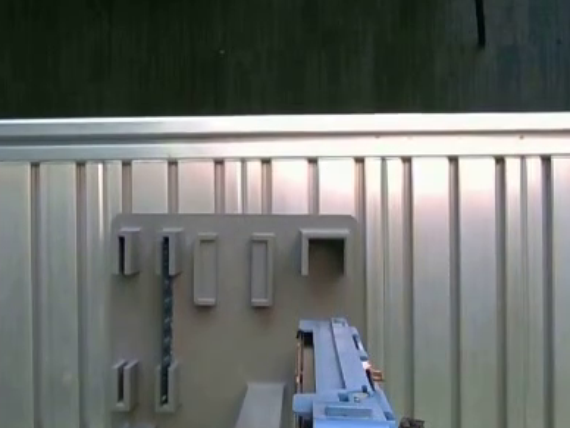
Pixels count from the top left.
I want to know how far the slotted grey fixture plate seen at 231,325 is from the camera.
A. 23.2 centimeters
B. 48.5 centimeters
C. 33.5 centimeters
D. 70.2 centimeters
B. 48.5 centimeters
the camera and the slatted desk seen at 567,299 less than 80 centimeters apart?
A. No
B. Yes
B. Yes
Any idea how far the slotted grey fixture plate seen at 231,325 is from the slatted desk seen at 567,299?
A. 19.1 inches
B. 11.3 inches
B. 11.3 inches
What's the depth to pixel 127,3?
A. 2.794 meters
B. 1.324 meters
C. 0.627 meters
B. 1.324 meters
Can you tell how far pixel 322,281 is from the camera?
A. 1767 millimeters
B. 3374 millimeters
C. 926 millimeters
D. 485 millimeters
D. 485 millimeters
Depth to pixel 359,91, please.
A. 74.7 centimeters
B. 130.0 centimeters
B. 130.0 centimeters
